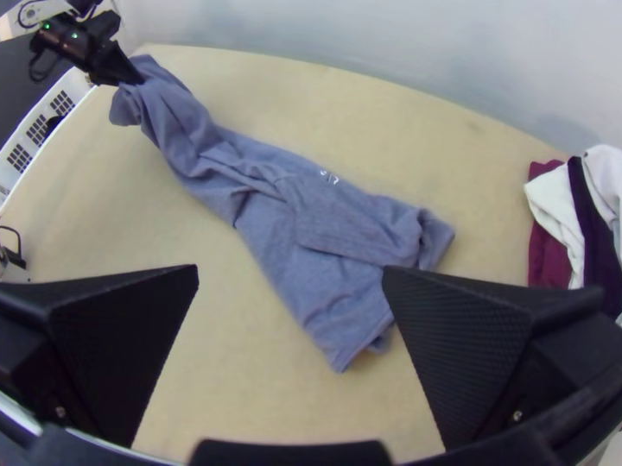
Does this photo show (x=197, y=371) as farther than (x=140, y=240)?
No

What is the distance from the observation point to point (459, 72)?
0.485 metres

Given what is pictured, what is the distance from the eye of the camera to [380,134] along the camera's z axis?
1.382ft

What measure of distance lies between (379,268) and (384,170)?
0.148m

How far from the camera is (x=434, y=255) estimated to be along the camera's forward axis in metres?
0.316

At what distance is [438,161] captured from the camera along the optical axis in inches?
15.48

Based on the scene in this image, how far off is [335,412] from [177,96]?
0.451 meters

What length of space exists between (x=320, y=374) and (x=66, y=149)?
2.305 ft

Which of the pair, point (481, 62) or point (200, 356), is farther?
point (481, 62)

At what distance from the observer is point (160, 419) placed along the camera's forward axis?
11.17 inches

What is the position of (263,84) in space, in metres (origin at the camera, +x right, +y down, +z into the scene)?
(-0.086, -0.274, 0.495)

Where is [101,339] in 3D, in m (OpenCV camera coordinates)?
(-0.046, 0.026, 0.051)

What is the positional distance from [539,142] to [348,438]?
1.743 ft

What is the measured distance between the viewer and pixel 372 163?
1.316ft

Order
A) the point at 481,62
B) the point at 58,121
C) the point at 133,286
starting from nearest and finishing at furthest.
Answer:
the point at 133,286, the point at 481,62, the point at 58,121

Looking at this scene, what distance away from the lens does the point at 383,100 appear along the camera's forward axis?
44.9 centimetres

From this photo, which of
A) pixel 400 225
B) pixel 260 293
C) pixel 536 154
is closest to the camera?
pixel 400 225

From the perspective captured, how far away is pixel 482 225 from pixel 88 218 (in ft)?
2.031

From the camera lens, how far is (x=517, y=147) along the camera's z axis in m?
0.390

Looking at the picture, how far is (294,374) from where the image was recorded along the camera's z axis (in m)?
0.304

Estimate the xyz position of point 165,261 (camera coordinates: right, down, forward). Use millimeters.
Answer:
(-197, 43, 371)

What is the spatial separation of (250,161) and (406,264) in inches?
9.51

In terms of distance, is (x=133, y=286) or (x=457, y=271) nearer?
(x=133, y=286)
